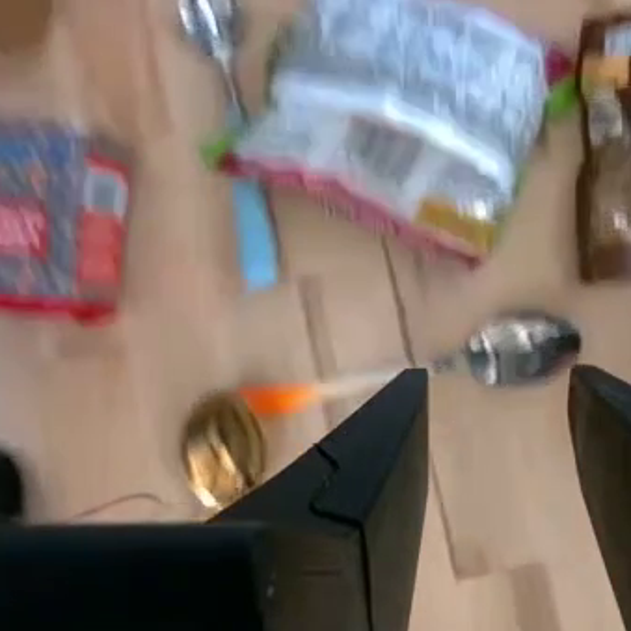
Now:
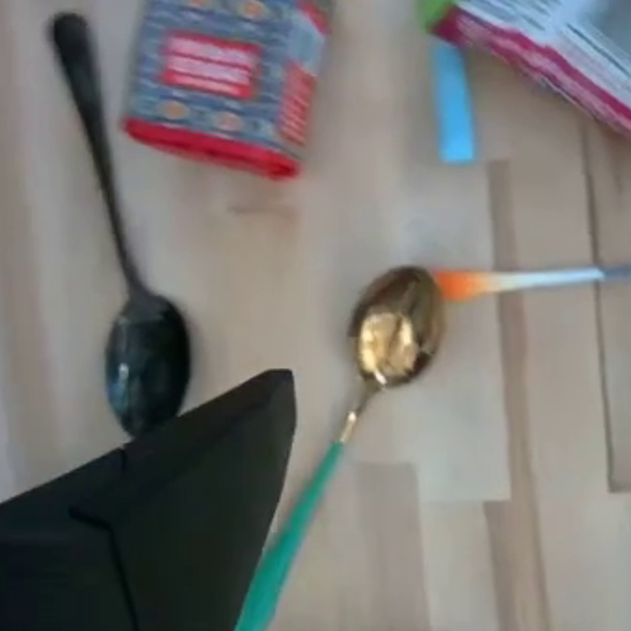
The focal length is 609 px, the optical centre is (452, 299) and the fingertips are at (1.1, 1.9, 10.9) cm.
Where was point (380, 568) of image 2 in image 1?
out of view
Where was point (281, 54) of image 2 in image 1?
[71, 212]
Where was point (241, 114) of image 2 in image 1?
[39, 270]
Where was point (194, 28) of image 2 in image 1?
out of view
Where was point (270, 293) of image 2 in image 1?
[104, 430]
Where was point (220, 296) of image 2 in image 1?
[56, 440]
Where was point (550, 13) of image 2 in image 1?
[312, 152]
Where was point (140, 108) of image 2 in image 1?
out of view
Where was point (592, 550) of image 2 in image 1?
out of view
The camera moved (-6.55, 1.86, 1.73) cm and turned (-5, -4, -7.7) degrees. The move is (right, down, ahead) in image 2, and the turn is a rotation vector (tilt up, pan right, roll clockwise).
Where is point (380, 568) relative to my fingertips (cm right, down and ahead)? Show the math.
Same point in image 1: out of view, so can't triangulate
Depth by eye ≈ 28.6 cm
Right of the camera ≈ -3.4 cm
Down from the camera ≈ 12.8 cm
From the fingertips = (right, down, depth) - fingertips = (-3.4, 12.8, 28.6) - (1.1, 1.9, 10.9) = (-4.5, 10.9, 17.7) cm
Would closing now pinch that exact spot? no
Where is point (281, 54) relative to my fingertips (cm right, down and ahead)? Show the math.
Same point in image 1: (71, 212)
Lens distortion: small
With the camera's turn undone = (71, 212) rotated by (5, 4, 7.7) degrees = (139, 115)
Shift in x = 139 - 281 = -142 px
Pixels from centre = 139 - 452 = -313 px
Depth = (focal length · move right - pixels from centre · move ahead) / shift = (609 · (-6.55) - (-313) · 1.73) / (-142) = (-3988.95 - (-541.49)) / (-142) = -3447.46 / (-142) = 24.3 cm
Right of the camera = (x - centre x) · depth / focal length = (281 - 452) · 24.3 / 609 = -6.8 cm
Down from the camera = (y - centre y) · depth / focal length = (54 - 299) · 24.3 / 609 = -9.8 cm
From the fingertips = (right, down, depth) - fingertips = (-6.8, -9.8, 24.3) - (1.1, 1.9, 10.9) = (-7.9, -11.7, 13.4) cm
Would closing now pinch that exact spot? no
